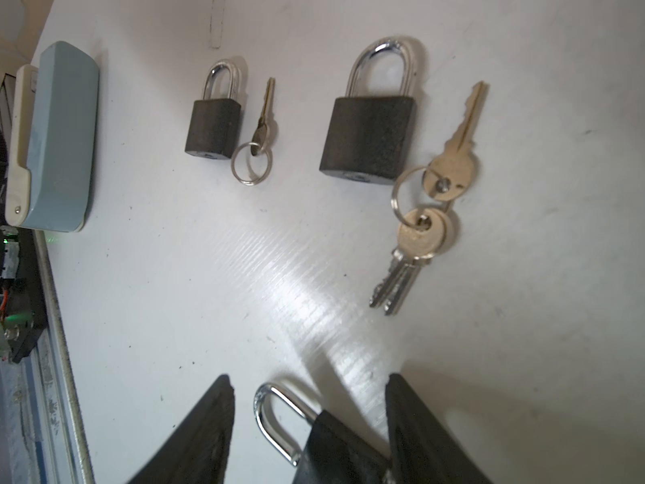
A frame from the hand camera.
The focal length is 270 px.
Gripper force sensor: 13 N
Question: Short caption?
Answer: Padlocks and keys by a gripper

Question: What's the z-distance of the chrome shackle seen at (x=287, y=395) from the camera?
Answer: Approximately 119 mm.

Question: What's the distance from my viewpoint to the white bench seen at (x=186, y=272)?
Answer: Approximately 159 mm.

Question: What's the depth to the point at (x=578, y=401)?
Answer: Maybe 79 mm.

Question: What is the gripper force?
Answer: 13 N

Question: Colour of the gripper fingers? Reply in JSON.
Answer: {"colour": "black"}

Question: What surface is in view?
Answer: It is a smooth, white, slightly shiny tabletop.

